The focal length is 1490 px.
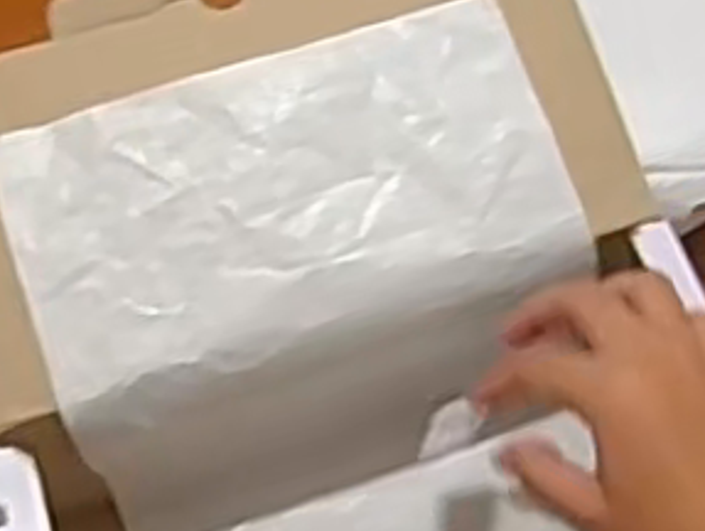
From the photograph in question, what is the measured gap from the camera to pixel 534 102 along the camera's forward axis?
1.988 feet

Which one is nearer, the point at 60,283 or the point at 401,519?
the point at 60,283

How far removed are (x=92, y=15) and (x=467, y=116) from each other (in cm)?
15.9

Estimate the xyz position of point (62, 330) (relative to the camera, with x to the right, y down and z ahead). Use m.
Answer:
(-0.109, 0.024, 0.579)

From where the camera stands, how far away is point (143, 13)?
62.1 centimetres

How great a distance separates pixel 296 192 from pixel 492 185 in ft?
0.256

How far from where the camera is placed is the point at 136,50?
61.8 centimetres

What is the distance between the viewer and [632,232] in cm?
58.9

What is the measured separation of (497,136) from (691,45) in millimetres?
188

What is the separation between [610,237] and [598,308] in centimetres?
7.5

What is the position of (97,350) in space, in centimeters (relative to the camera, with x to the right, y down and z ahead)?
(-9.7, 3.2, 57.8)

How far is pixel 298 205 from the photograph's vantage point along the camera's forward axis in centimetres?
59.3

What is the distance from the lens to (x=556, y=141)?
1.971 ft

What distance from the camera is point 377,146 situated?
604 millimetres

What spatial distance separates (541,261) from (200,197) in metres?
0.138

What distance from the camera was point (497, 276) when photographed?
592 mm

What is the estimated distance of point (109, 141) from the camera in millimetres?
597

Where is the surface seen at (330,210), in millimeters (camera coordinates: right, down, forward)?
(-9, -22, 595)

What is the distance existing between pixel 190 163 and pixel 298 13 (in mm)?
80
